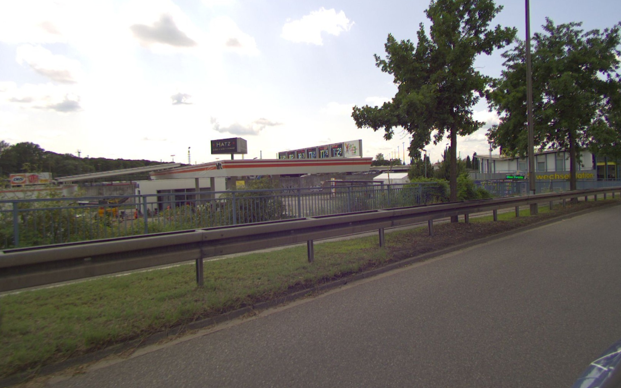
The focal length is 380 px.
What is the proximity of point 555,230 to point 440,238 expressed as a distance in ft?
15.5

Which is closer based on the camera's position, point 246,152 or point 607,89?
point 607,89

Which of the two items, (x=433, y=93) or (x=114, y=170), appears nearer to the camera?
(x=433, y=93)

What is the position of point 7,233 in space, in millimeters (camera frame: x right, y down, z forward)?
(-5197, 657, 6372)

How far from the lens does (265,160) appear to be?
1999 cm

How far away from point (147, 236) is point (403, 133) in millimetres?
6574

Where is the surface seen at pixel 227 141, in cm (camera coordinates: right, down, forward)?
(-684, -424, 3101)

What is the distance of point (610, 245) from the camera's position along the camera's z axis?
8470 mm

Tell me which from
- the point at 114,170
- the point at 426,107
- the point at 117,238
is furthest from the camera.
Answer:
the point at 114,170

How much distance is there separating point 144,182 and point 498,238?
155ft

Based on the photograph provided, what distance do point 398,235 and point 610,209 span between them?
44.8 ft

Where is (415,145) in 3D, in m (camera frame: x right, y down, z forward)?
(2.44, -1.09, 8.86)

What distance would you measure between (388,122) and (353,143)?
14730 mm

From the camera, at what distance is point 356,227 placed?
643 cm

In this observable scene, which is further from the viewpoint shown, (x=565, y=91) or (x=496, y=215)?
(x=565, y=91)

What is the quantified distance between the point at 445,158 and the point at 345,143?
34903 millimetres

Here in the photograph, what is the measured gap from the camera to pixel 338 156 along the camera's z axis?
25.6 meters

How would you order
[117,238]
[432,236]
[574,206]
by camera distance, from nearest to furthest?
[117,238], [432,236], [574,206]

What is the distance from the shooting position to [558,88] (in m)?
17.9

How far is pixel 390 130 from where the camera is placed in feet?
30.4

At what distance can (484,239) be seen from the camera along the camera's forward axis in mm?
8754

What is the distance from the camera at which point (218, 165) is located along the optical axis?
65.3ft

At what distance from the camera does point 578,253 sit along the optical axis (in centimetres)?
761
